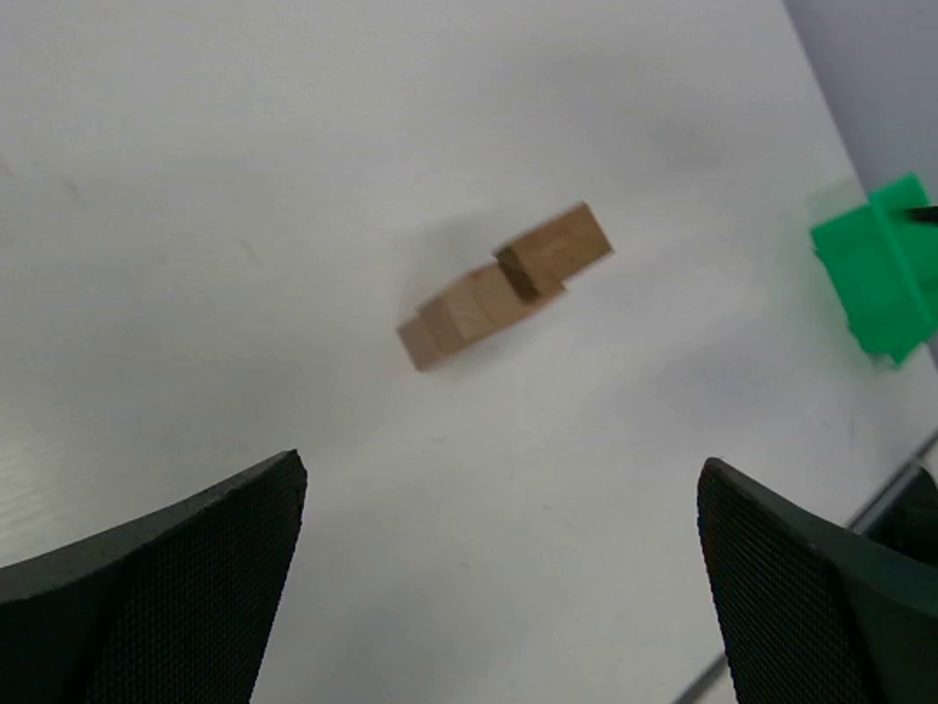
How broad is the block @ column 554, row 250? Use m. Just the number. 0.028
